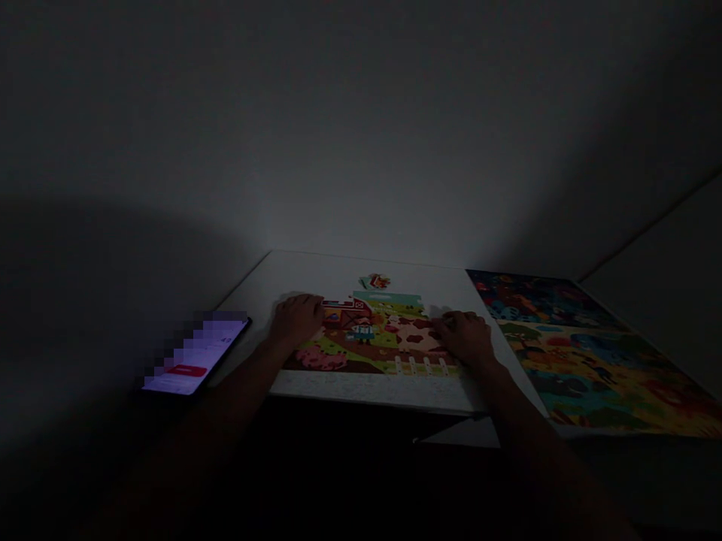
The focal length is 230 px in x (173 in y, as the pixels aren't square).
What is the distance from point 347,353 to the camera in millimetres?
391

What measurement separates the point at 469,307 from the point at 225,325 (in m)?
0.492

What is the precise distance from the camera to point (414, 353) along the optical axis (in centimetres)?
40.3

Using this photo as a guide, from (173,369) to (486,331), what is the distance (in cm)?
51.4

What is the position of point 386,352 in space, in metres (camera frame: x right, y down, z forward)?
(0.043, 0.189, 0.401)

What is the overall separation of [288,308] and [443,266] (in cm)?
47.9

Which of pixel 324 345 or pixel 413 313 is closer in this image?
pixel 324 345

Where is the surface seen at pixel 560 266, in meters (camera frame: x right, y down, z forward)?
(0.566, -0.014, 0.659)

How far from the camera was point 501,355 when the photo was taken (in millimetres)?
418

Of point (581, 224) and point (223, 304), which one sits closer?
point (223, 304)

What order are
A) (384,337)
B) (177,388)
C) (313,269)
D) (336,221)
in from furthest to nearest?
(336,221) > (313,269) > (384,337) > (177,388)

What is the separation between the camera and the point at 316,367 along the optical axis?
1.201 feet

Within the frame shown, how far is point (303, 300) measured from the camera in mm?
442

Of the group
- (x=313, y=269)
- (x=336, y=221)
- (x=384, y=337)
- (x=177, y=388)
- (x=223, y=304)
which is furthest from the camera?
(x=336, y=221)

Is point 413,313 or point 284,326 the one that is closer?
point 284,326

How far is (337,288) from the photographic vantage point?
1.789ft

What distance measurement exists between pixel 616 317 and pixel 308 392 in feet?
2.406

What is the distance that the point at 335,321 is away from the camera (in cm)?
45.3

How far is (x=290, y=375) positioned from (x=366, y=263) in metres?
0.406

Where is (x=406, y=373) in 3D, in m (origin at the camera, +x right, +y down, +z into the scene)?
(0.072, 0.217, 0.369)

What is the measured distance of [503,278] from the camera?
0.669m

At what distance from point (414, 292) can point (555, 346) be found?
30.4 cm

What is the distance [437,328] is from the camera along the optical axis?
0.462 metres
